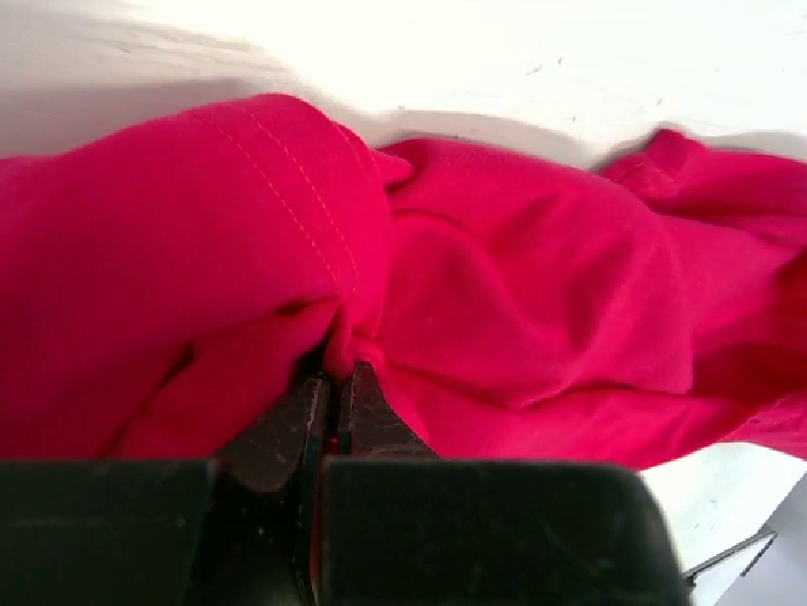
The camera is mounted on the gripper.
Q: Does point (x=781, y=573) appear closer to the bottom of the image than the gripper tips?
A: yes
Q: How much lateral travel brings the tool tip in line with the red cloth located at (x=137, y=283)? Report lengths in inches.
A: left: 1.4
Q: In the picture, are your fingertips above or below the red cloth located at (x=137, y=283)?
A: below
